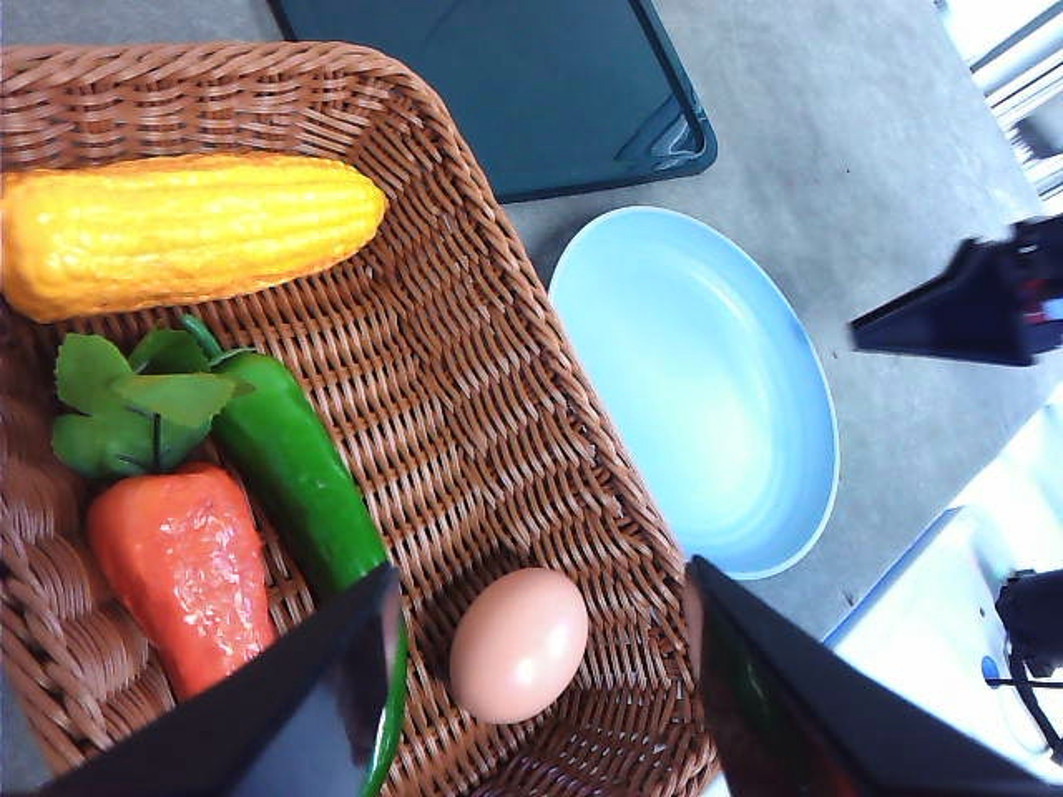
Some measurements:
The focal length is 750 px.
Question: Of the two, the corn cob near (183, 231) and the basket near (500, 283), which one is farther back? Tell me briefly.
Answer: The basket is further.

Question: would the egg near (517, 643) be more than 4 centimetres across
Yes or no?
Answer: yes

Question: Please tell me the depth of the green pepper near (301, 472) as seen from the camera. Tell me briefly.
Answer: 24.0 centimetres from the camera.

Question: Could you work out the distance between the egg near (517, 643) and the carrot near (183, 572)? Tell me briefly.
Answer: 11.0 centimetres or so.

